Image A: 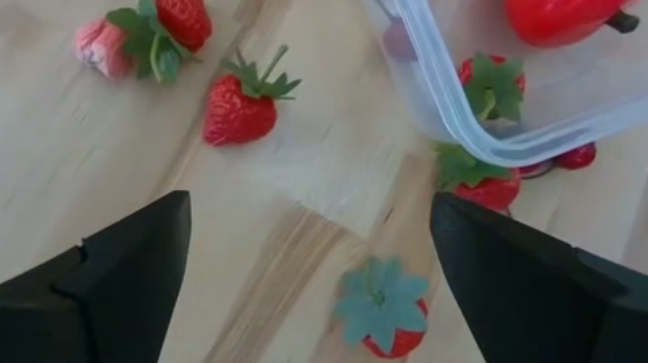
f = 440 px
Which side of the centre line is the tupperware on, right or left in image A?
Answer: Right
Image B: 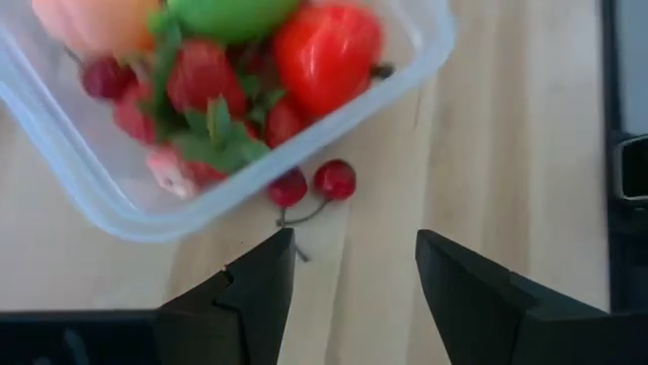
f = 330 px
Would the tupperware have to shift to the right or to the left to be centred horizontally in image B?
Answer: Right
